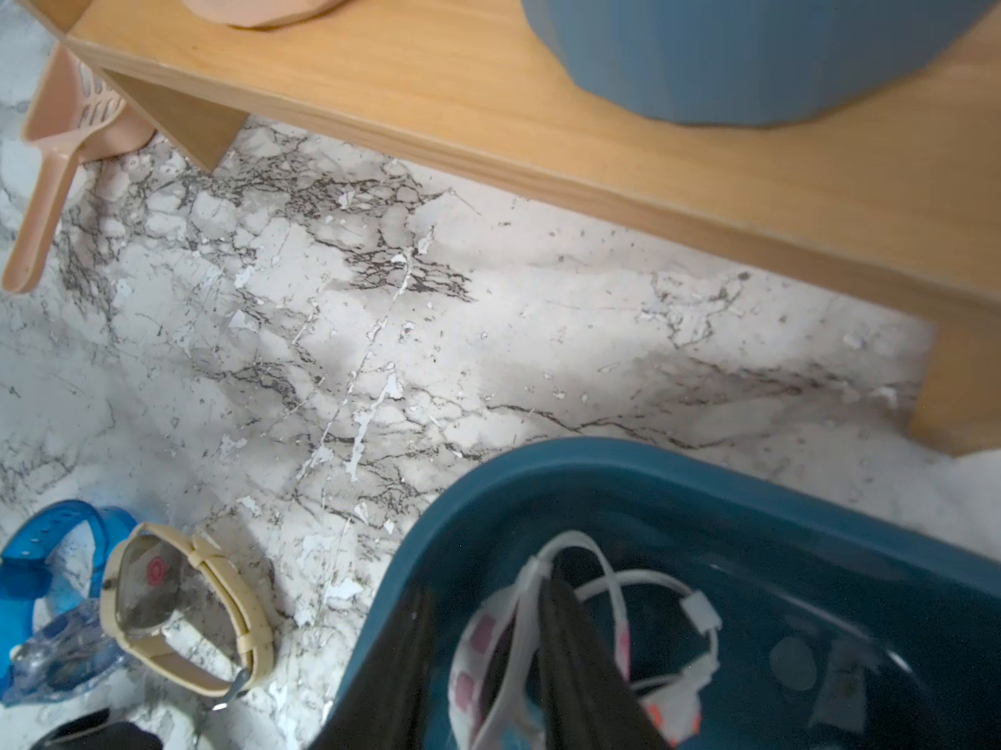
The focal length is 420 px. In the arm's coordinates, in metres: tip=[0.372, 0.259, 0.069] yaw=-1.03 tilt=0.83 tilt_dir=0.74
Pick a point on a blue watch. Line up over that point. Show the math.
Blue watch: pixel (42, 667)
Going straight down, the gripper lands at: (511, 584)
Error right in the image ≈ -0.164 m
Error up in the image ≈ -0.026 m
Image right, in the arm's axes = (cos(yaw), sin(yaw)) = (cos(-1.03), sin(-1.03)) = (0.515, -0.857)
Image up, in the arm's axes = (-sin(yaw), cos(yaw)) = (0.857, 0.515)
Move = error right × image right + error up × image up = -0.164 × (0.515, -0.857) + (-0.026) × (0.857, 0.515) = (-0.107, 0.127) m
New position = tip + move = (0.372, 0.259) + (-0.107, 0.127) = (0.265, 0.386) m
Distance to move = √((-0.107)² + 0.127²) = 0.166 m
Lined up already (within 0.02 m)? 0.166 ≥ 0.02, so no
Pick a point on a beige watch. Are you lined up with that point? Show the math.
Beige watch: pixel (151, 558)
Going straight down, the gripper lands at: (511, 584)
Error right in the image ≈ -0.146 m
Error up in the image ≈ 0.006 m
Image right, in the arm's axes = (cos(yaw), sin(yaw)) = (cos(-1.03), sin(-1.03)) = (0.515, -0.857)
Image up, in the arm's axes = (-sin(yaw), cos(yaw)) = (0.857, 0.515)
Move = error right × image right + error up × image up = -0.146 × (0.515, -0.857) + 0.006 × (0.857, 0.515) = (-0.070, 0.128) m
New position = tip + move = (0.372, 0.259) + (-0.070, 0.128) = (0.302, 0.387) m
Distance to move = √((-0.070)² + 0.128²) = 0.146 m
Lined up (within 0.02 m)? 0.146 ≥ 0.02, so no
